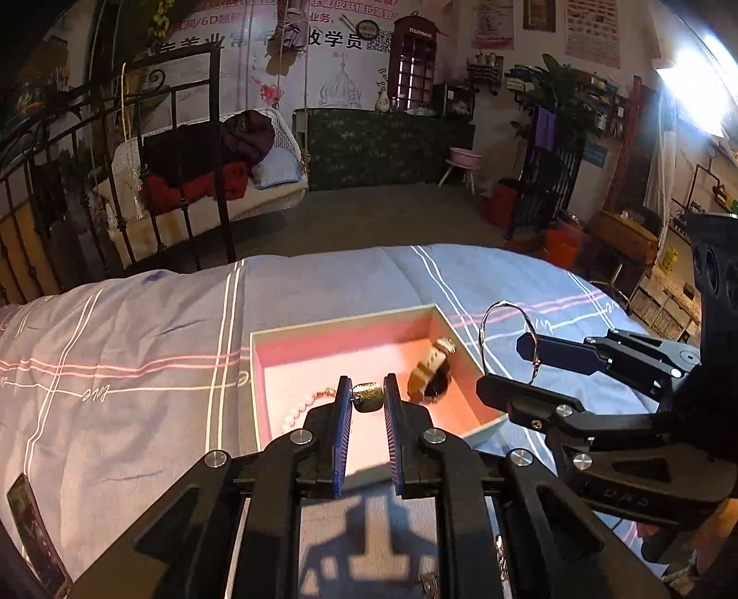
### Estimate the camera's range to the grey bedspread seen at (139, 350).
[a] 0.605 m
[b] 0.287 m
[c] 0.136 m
[b]

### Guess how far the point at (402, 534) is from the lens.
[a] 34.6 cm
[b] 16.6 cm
[b]

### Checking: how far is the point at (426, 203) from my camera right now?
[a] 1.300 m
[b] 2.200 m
[b]

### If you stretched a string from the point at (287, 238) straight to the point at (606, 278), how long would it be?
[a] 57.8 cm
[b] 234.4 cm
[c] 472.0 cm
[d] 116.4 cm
[b]

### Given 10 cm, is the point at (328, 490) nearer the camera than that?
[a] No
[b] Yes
[b]

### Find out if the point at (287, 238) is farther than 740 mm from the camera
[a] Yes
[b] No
[a]

